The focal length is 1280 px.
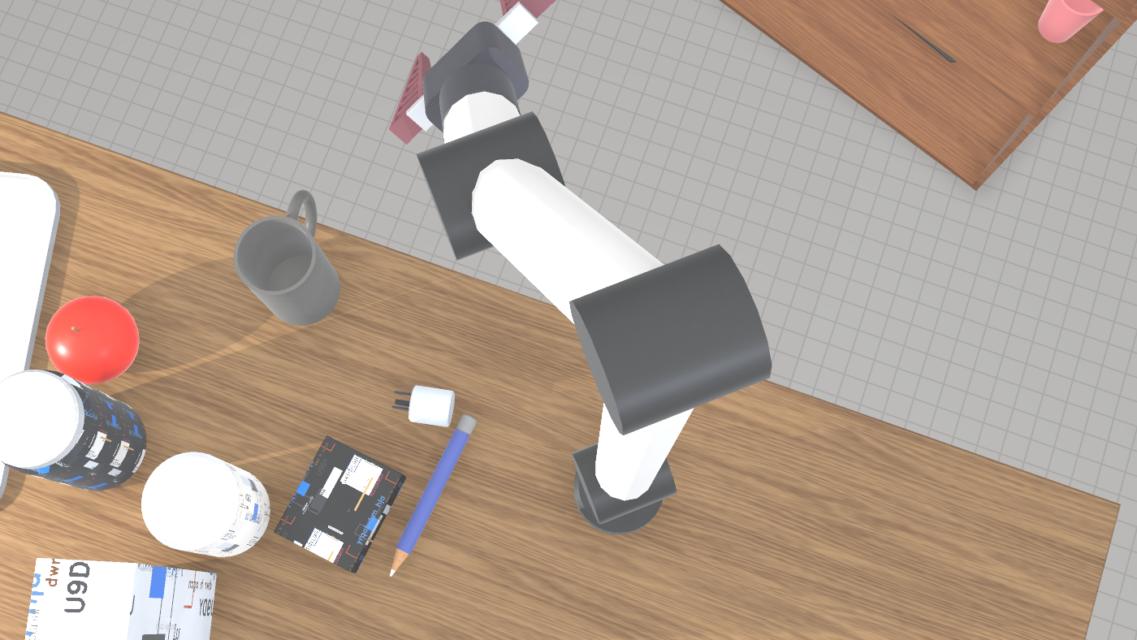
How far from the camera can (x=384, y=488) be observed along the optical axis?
1.046 meters

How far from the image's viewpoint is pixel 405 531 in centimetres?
105.5

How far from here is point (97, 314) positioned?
1045 mm

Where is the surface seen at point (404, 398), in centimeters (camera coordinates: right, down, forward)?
(-14.0, 6.7, 109.3)

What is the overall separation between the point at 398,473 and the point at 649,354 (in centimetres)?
61.5

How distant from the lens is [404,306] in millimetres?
1111

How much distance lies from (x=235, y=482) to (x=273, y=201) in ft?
3.537

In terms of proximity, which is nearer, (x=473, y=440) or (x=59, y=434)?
(x=59, y=434)

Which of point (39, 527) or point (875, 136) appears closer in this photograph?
point (39, 527)

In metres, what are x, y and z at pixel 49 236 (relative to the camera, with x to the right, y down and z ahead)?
(-0.451, -0.072, 1.116)

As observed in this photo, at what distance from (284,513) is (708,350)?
653 millimetres

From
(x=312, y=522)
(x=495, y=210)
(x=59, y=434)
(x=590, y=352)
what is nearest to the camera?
(x=590, y=352)

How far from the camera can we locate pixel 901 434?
3.556ft

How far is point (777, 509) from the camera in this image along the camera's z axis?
1.070 m

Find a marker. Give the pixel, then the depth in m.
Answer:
(433, 490), 1.061 m

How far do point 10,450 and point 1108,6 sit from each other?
1.211m

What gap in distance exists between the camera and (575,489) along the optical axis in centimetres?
104.2

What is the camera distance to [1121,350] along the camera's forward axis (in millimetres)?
1925

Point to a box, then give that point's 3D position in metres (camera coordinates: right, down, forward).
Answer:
[340, 504], at (-0.185, 0.150, 1.043)
